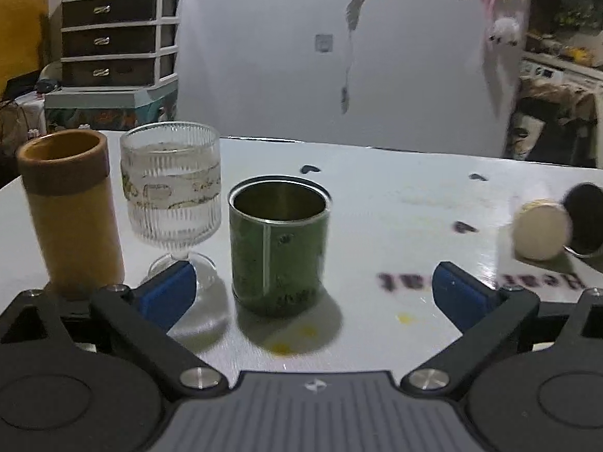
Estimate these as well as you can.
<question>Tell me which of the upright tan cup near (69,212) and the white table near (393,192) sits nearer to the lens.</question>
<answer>the upright tan cup</answer>
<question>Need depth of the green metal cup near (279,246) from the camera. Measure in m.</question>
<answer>approx. 0.250 meters</answer>
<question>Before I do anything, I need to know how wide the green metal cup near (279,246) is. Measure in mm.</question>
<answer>approx. 67 millimeters</answer>
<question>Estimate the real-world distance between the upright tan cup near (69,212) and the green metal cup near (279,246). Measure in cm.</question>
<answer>approx. 14.9 centimeters</answer>
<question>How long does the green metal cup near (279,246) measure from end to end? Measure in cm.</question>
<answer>approx. 11.1 centimeters</answer>
